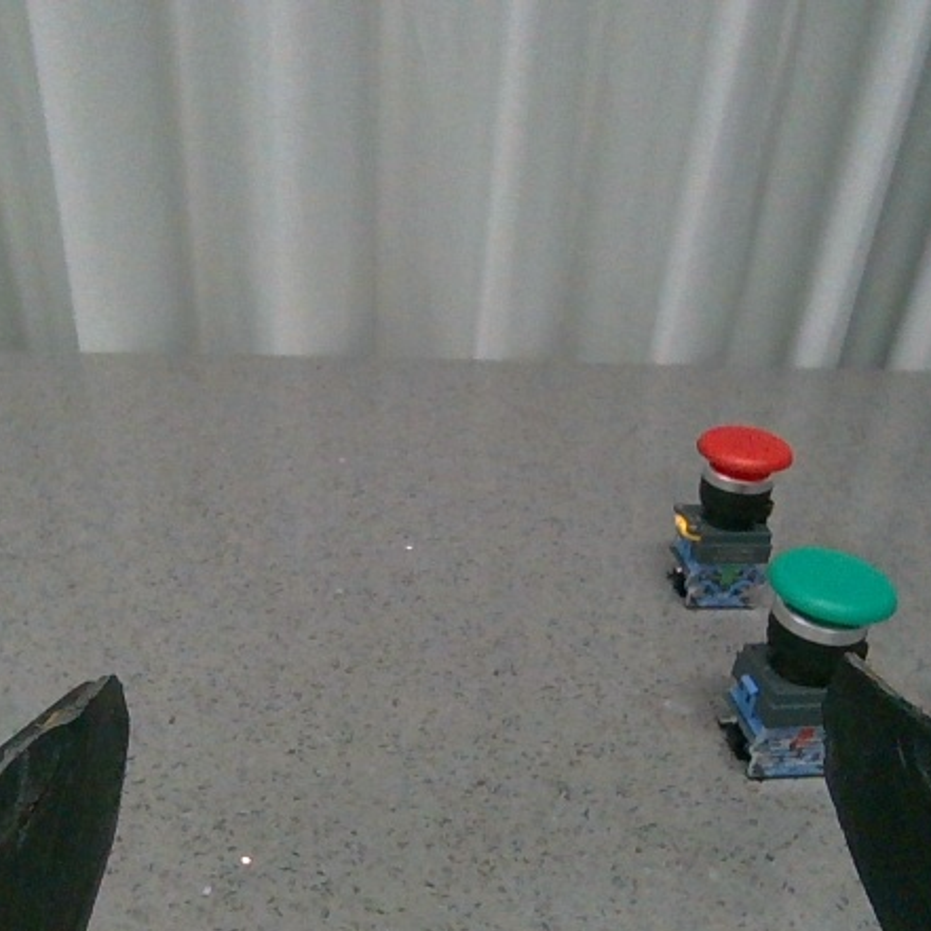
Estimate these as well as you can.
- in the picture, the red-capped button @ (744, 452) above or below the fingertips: above
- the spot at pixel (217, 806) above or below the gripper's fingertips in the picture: below
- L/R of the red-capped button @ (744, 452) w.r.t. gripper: right
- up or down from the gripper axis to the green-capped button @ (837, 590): down
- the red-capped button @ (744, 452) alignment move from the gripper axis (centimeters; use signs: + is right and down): [+13.8, +8.1]
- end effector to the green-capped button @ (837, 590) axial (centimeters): 12.9
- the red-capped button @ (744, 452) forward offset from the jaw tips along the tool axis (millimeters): 232
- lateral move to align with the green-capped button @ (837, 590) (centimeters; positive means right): +12.7
